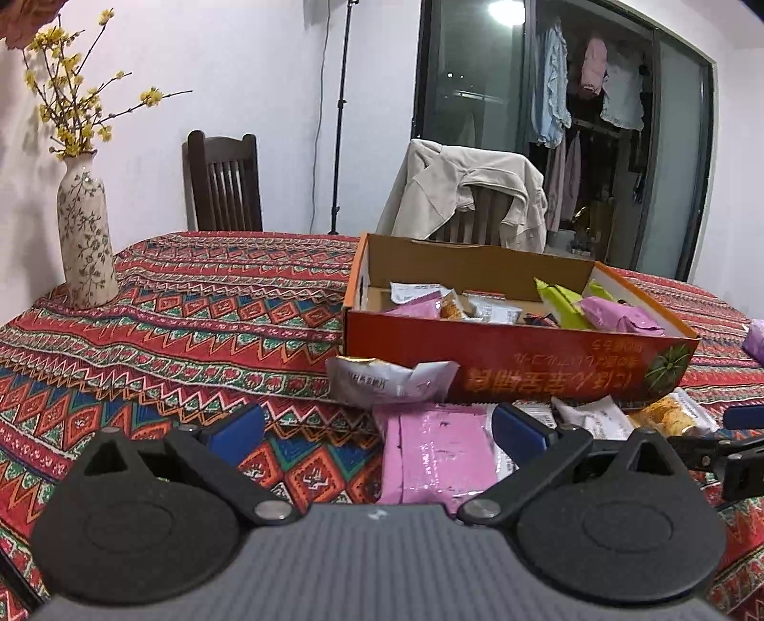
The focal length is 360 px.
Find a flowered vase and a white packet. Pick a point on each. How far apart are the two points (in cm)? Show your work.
Flowered vase: pixel (83, 223), depth ≈ 29.9 cm
White packet: pixel (362, 382), depth ≈ 20.3 cm
Offset across the image ≈ 36.5 cm
Depth offset = 29.9 − 20.3 = 9.6 cm
Straight-line distance = √(offset across the image² + depth offset²) = √(36.5² + 9.6²) = 37.7 cm
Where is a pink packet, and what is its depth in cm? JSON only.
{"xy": [609, 315], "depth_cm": 25.4}
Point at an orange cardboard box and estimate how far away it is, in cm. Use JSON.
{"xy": [521, 361], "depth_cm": 23.6}
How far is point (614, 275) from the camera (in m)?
0.384
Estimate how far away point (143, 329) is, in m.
0.304
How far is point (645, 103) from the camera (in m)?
2.018
